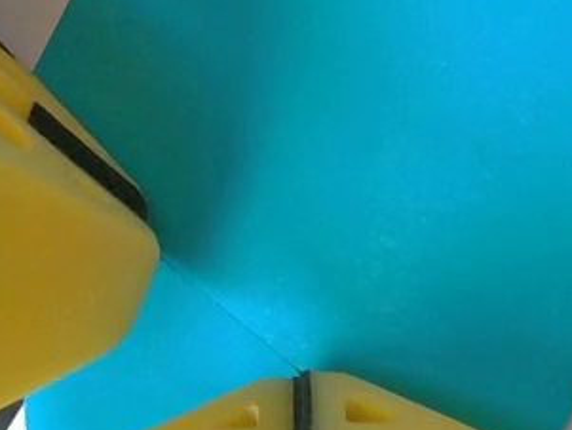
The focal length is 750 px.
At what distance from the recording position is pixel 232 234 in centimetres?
10.6

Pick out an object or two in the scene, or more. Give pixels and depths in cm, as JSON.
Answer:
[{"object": "paper", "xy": [479, 23], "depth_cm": 9.5}]

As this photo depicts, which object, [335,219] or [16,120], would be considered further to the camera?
[335,219]

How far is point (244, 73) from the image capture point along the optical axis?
107 mm

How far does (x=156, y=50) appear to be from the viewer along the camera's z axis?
11.3cm

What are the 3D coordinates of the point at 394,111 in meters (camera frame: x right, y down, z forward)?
(0.014, -0.014, 0.098)

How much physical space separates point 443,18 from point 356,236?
0.101 feet

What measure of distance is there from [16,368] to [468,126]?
0.196 feet

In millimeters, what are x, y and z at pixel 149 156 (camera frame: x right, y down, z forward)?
(-20, -9, 112)

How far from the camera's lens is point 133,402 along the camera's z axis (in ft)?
0.360

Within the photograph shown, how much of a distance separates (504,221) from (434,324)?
1.5cm

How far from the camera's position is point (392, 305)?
96 mm

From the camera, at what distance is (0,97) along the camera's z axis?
0.094 metres

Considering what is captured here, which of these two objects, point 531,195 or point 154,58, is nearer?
point 531,195

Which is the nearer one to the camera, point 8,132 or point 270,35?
point 8,132

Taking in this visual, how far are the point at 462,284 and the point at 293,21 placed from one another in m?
0.043

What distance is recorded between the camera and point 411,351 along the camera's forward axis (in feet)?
0.311

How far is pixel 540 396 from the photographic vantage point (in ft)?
0.290
